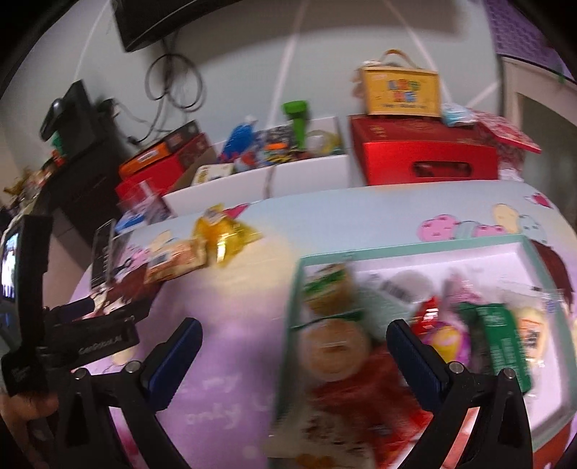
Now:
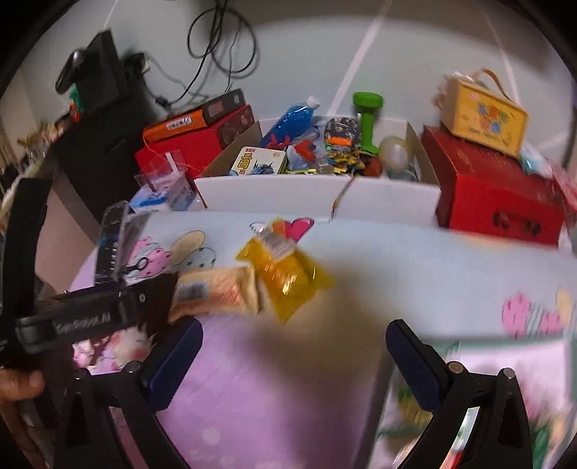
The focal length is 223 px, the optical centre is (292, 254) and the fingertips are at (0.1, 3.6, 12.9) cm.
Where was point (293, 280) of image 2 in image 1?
[226, 237]
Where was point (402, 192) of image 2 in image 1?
[315, 166]
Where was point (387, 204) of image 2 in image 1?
[307, 178]
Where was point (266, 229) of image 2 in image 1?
[208, 210]
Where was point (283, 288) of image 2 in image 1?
[218, 243]
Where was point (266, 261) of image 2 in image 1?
[207, 228]
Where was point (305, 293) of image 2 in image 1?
[237, 248]
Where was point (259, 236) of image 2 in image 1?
[202, 214]
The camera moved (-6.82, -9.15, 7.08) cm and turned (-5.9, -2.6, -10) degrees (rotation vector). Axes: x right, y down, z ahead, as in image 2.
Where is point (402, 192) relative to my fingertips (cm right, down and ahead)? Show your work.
Same point in image 1: (315, 166)
Lens distortion: too large to triangulate
Depth ≈ 27.2 cm
Right of the camera ≈ 15.3 cm
Down from the camera ≈ -8.5 cm
Offset = (right, down, depth) - fingertips = (15.3, -8.5, 27.2) - (0.1, 3.6, 12.9) = (15.2, -12.1, 14.3) cm
Is that point where the fingertips would close? no
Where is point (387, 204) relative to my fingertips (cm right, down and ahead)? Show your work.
Same point in image 1: (307, 178)
Lens distortion: too large to triangulate
Depth ≈ 29.1 cm
Right of the camera ≈ 13.5 cm
Down from the camera ≈ -7.2 cm
Offset = (right, down, depth) - fingertips = (13.5, -7.2, 29.1) - (0.1, 3.6, 12.9) = (13.4, -10.8, 16.2) cm
Is that point where the fingertips would close? no
